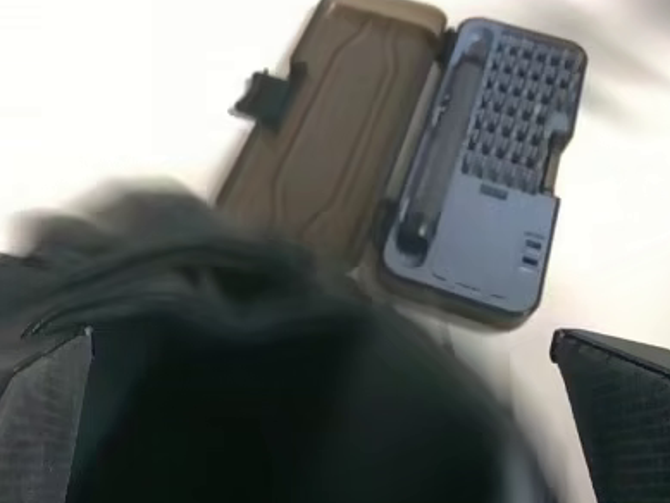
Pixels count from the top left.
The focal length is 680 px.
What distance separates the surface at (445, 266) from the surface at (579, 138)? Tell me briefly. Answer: From the surface at (445, 266) to the surface at (579, 138) it is 0.125 m.
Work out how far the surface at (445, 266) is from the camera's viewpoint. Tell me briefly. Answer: The surface at (445, 266) appears at a camera distance of 0.331 m.
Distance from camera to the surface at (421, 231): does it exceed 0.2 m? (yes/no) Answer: Yes.
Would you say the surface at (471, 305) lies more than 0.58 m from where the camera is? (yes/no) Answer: No.
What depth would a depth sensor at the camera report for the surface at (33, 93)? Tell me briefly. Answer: In camera coordinates, the surface at (33, 93) has a depth of 0.385 m.
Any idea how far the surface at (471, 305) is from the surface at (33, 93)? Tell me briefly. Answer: Going straight from the surface at (471, 305) to the surface at (33, 93) covers 0.272 m.
